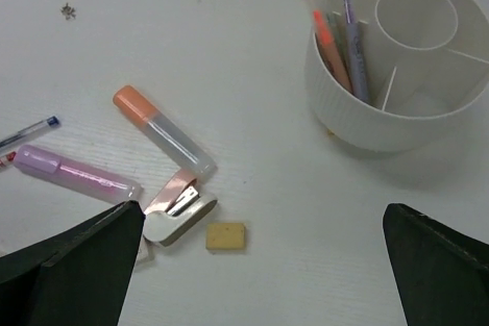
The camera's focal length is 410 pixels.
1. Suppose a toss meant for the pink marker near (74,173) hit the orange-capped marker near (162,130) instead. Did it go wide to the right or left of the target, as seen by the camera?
Right
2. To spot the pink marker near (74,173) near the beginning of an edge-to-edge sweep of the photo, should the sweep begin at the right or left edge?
Left
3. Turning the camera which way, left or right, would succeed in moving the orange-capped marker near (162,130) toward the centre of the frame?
Left
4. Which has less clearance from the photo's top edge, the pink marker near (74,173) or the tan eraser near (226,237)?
The pink marker
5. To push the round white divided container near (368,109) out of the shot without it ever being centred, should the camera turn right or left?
Left
